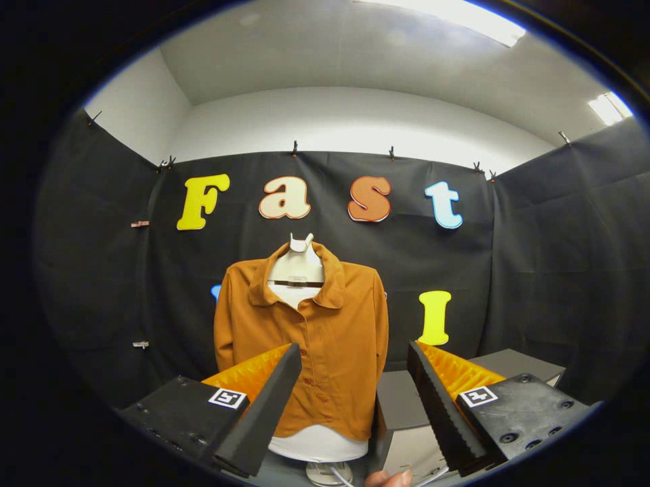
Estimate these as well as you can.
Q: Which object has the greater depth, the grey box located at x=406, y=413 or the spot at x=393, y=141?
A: I'd go with the spot at x=393, y=141.
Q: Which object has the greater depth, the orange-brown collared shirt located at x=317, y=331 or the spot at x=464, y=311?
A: I'd go with the spot at x=464, y=311.
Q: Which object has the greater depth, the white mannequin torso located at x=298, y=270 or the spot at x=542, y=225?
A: I'd go with the spot at x=542, y=225.
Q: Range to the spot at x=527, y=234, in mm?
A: Close to 799 mm.
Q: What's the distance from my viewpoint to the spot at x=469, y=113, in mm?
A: Maybe 1237 mm.
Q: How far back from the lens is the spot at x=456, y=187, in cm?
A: Somewhere near 102.7 cm.
